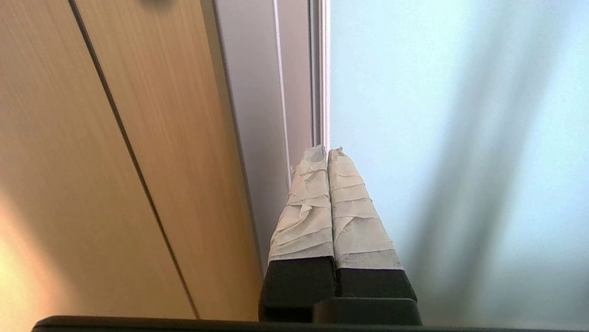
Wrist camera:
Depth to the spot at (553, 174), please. Around 592 mm.
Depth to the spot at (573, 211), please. Around 633 mm.
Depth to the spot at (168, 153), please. Around 448 mm.
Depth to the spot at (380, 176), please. Around 632 mm.
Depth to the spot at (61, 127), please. Around 425 mm.
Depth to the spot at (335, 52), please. Around 515 mm.
